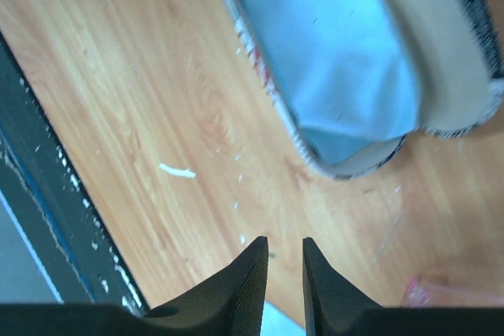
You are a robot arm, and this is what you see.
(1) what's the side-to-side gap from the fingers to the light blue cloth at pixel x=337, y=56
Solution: 2.5 cm to the right
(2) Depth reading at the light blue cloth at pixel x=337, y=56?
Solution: 17.6 cm
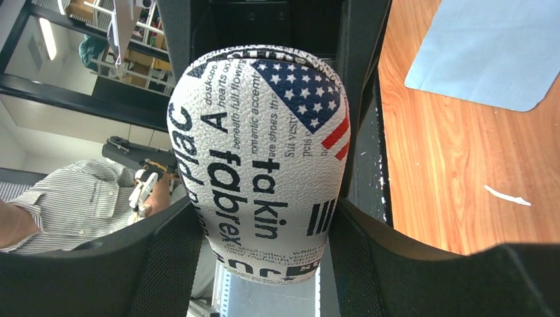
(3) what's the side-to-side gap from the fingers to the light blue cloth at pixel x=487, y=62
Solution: 19.9 cm to the right
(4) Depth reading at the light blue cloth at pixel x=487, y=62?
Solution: 26.0 cm
